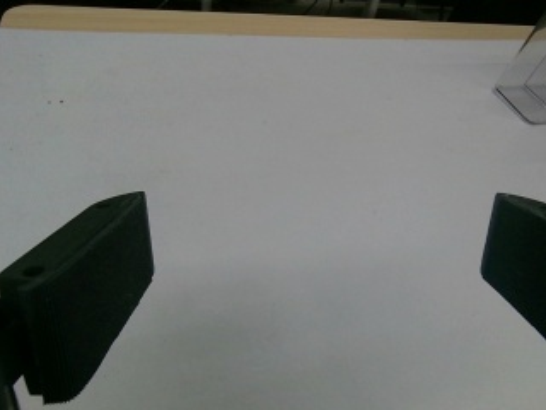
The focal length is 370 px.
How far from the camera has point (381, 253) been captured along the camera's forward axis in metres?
0.213

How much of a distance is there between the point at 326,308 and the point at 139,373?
0.090m

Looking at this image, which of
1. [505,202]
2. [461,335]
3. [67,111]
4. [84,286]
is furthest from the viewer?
[67,111]

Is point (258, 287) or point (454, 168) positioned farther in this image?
point (454, 168)

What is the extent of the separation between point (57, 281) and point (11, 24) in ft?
1.296

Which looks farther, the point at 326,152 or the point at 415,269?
the point at 326,152

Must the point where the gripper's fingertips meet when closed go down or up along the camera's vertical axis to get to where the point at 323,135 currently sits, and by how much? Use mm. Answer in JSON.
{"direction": "up", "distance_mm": 54}

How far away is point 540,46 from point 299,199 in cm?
27.6

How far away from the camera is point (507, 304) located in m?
0.200

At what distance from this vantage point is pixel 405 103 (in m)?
0.323

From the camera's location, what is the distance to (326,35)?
0.429 metres

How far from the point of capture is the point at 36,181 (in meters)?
0.216

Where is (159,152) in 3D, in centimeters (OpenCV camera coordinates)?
(-7.3, -3.4, 24.4)

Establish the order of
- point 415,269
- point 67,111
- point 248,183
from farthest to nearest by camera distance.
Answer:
point 67,111 → point 248,183 → point 415,269

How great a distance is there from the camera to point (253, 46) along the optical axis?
1.150 ft

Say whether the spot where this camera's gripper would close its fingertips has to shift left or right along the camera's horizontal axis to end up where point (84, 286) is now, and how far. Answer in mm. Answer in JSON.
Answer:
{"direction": "left", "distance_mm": 50}

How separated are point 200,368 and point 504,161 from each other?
0.273 meters

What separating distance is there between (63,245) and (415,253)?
192 mm

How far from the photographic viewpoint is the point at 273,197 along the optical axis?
231 millimetres

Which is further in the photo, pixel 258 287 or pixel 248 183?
pixel 248 183

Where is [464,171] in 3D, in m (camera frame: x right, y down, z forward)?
(0.146, -0.025, 0.272)

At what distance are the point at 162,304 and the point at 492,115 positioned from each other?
0.324 metres

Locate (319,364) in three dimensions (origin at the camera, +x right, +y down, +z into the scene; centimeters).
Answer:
(2.2, 7.3, 16.8)

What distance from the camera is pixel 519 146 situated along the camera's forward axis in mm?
304

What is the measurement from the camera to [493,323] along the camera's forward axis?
0.192 m

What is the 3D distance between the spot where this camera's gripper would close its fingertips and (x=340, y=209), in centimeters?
12.4

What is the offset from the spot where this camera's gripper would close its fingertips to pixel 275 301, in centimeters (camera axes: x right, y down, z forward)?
(-1.5, 4.6, 7.5)
